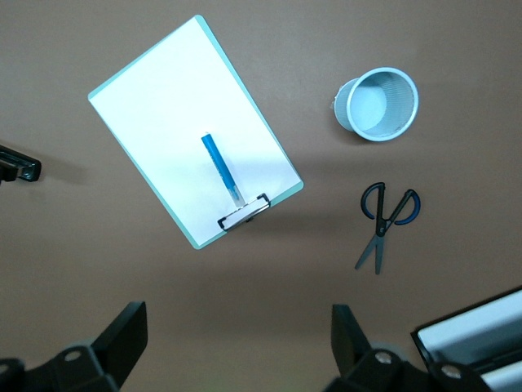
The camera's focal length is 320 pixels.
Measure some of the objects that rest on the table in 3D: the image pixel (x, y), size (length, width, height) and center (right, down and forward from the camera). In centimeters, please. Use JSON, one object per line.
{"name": "light blue mesh cup", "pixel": [382, 104], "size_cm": [9.5, 8.9, 9.7], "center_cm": [15.4, -12.6, 44.2]}

